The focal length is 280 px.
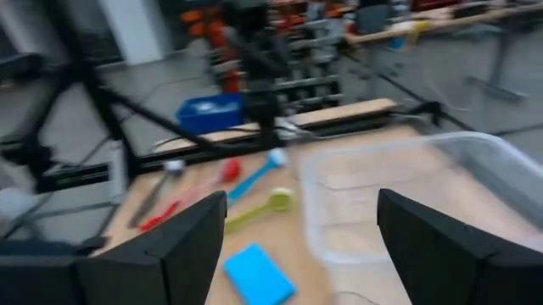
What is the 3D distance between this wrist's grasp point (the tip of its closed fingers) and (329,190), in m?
0.317

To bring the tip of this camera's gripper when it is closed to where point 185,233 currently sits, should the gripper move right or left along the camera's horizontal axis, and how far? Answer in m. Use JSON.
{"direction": "left", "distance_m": 0.033}

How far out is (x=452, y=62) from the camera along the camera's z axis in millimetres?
3495

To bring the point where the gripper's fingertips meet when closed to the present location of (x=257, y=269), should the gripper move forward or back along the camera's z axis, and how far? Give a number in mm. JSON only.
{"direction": "forward", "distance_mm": 290}

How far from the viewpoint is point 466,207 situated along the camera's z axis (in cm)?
45.1

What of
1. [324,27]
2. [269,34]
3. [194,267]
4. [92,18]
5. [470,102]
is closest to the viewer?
[194,267]

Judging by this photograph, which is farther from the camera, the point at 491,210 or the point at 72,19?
the point at 72,19

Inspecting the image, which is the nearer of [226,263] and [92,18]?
[226,263]

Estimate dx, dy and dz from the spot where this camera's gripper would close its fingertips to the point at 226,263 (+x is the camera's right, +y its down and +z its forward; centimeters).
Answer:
(-8.1, 15.0, 30.8)

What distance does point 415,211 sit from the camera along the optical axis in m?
0.083

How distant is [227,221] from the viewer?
0.516 m

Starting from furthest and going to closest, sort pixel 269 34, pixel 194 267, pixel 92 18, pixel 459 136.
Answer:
pixel 92 18
pixel 269 34
pixel 459 136
pixel 194 267

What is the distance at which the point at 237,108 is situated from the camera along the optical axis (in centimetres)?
239.0

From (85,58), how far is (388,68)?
3.670m

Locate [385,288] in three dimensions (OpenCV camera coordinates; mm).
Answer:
(150, 179, 360)

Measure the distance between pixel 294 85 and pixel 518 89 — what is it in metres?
2.131

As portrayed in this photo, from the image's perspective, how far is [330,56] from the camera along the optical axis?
2.218 metres

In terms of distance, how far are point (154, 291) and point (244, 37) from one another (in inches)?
18.50

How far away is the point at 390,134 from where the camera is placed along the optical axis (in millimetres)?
685

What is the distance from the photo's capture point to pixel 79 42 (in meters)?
0.555

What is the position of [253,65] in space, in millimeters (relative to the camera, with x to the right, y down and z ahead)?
(-33, -147, 456)

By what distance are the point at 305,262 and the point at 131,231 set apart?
1.156ft

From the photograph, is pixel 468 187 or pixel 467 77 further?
pixel 467 77

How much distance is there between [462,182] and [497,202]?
0.065 m

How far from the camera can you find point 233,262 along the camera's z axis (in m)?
0.418

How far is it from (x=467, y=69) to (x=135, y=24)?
5054mm

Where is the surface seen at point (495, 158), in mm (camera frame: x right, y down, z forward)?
(280, 6, 340)
